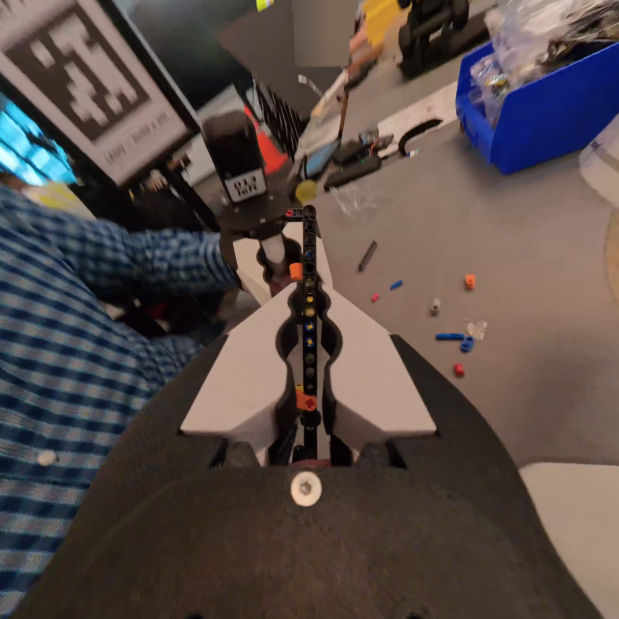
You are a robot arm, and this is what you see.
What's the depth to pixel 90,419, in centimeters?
26.4 cm

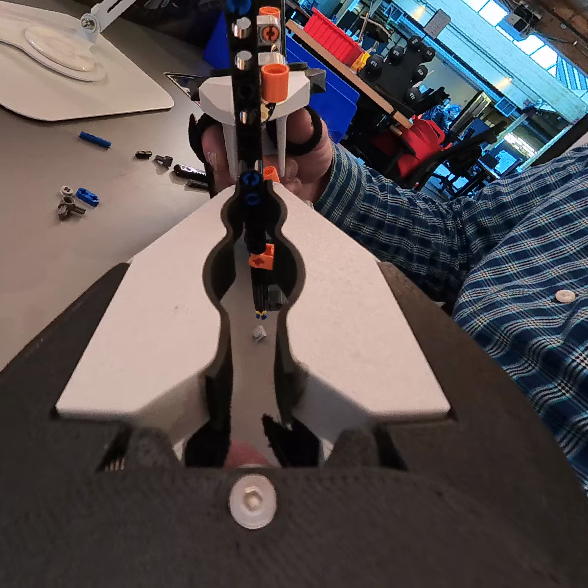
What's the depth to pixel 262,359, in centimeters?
26.9 cm

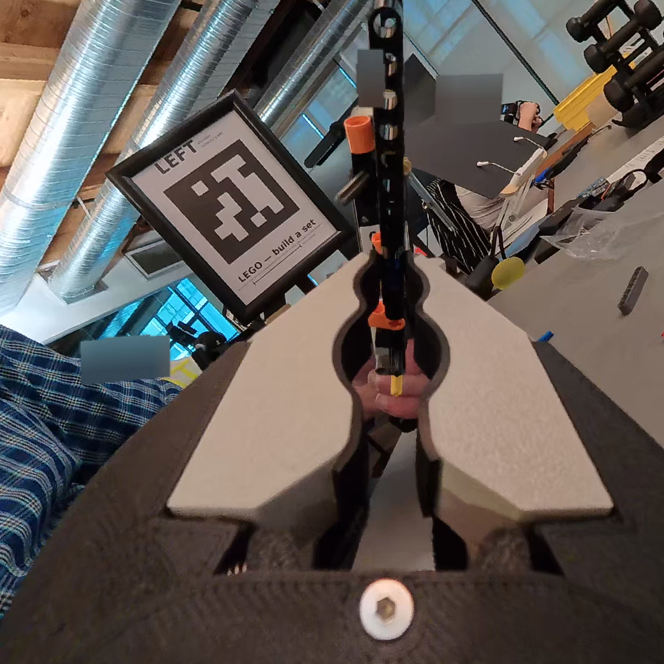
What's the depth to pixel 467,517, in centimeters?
7.1 cm

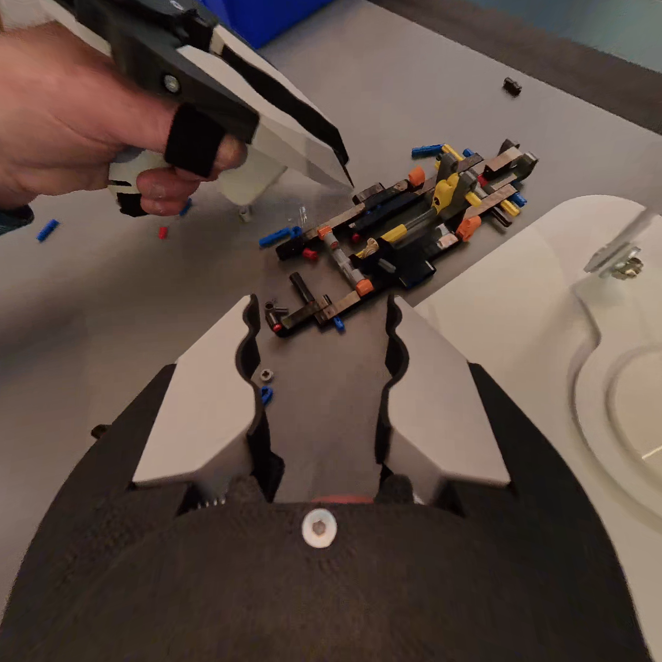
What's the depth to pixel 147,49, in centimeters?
11.0 cm

